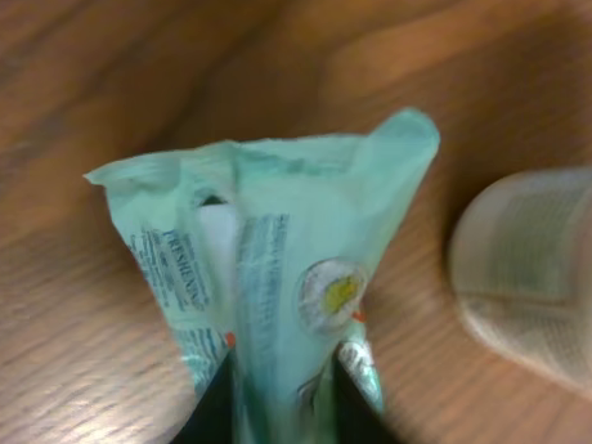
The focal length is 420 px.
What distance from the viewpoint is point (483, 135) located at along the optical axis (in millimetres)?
157

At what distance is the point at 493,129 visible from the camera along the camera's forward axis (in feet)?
0.520

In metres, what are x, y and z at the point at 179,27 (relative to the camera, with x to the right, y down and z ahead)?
(-0.036, -0.060, 0.127)

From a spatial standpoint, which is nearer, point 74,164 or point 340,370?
point 340,370

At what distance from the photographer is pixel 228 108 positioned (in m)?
0.132

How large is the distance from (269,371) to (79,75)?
0.102 meters

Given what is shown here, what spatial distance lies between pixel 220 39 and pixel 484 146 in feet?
0.333

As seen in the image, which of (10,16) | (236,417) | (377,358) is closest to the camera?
(236,417)

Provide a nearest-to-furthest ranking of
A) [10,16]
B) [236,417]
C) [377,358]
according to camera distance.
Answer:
[236,417]
[10,16]
[377,358]

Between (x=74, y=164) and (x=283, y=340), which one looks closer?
(x=283, y=340)

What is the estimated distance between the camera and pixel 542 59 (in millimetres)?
163

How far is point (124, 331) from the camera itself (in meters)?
0.126

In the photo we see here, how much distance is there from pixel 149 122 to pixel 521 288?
11.7 centimetres

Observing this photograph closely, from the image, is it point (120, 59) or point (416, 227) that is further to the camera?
point (416, 227)

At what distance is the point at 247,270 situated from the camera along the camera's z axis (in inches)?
3.00

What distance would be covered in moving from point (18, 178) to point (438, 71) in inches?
5.58

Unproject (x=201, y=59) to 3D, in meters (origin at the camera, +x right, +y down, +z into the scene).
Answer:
(-0.030, -0.051, 0.129)

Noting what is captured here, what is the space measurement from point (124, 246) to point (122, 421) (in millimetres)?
55

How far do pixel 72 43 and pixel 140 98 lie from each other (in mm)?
25

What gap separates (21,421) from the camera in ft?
0.389

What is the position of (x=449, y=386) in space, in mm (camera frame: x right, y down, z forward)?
(57, 61, 158)

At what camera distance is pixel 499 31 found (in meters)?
0.158

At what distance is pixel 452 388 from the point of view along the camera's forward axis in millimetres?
158
